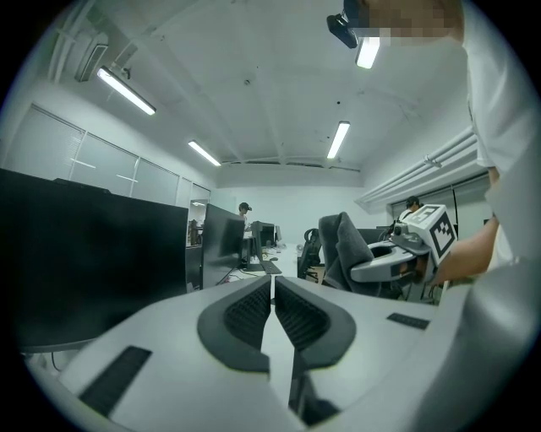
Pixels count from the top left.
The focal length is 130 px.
The distance between the camera and the spot at pixel (197, 283) comes out to 0.65 m.
The range from the camera to the spot at pixel (362, 223) is 3.62 m.
The estimated depth of the spot at pixel (174, 155) from the camera is 2.63 m.
From the viewpoint of this photo, the spot at pixel (200, 180) is 3.80 m away.
Seen from the camera, the spot at pixel (288, 124) lies at a depth of 2.55 m.
From the viewpoint of this photo, the spot at pixel (263, 183) is 4.28 m away.
